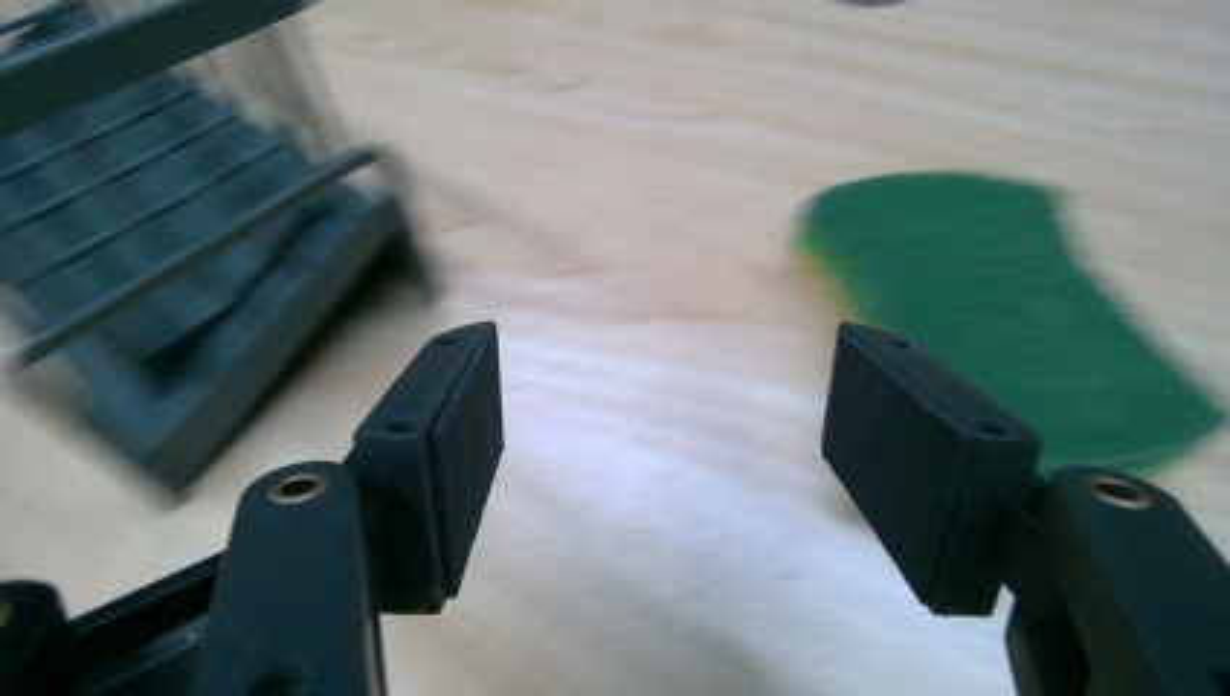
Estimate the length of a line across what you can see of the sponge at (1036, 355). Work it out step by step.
Real size: about 10.1 cm
Edge pixels: (888, 176), (1130, 469)
Size in pixels = sqrt((1130 - 888)^2 + (469 - 176)^2) = 380 px
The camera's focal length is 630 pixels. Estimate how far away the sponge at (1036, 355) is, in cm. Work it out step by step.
Depth = focal length * real size / size in pixels = 630 * 10.1 / 380 = 16.7 cm
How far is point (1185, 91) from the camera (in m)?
0.261
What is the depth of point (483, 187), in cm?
24.2
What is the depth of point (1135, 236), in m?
0.210
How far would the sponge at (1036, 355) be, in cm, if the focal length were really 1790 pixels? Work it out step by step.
Depth = focal length * real size / size in pixels = 1790 * 10.1 / 380 = 47.6 cm
